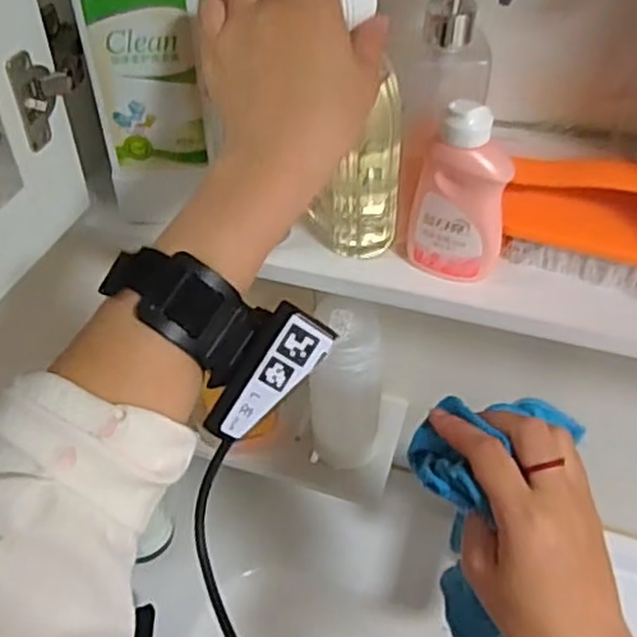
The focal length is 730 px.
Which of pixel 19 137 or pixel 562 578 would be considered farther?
pixel 19 137

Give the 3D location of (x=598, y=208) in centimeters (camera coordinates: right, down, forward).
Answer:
(16.2, -6.5, 45.0)

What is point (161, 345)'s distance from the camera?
313mm

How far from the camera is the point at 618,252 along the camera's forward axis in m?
0.451

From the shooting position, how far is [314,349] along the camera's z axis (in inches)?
13.17

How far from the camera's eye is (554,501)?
38.8 centimetres

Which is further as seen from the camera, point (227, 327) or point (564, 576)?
point (564, 576)

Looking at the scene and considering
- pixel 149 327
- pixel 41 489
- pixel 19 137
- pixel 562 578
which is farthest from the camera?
pixel 19 137

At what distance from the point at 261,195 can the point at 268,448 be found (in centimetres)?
41.2

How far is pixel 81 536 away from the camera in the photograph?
28.7 centimetres

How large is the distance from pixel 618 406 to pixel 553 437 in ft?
1.138

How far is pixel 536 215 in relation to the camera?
46.2 centimetres

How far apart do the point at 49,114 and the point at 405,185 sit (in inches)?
9.04

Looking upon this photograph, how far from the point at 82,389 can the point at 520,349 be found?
486 millimetres

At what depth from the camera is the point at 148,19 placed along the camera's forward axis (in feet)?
1.314

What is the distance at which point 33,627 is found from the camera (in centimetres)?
27.1

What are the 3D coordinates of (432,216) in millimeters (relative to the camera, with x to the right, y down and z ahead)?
(66, -61, 440)

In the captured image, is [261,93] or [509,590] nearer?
[261,93]

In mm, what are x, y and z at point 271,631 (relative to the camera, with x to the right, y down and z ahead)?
(-50, 314, 754)

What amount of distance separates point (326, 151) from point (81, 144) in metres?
0.240

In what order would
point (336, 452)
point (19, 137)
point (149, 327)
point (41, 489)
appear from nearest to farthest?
point (41, 489) → point (149, 327) → point (19, 137) → point (336, 452)

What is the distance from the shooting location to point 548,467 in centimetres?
39.9
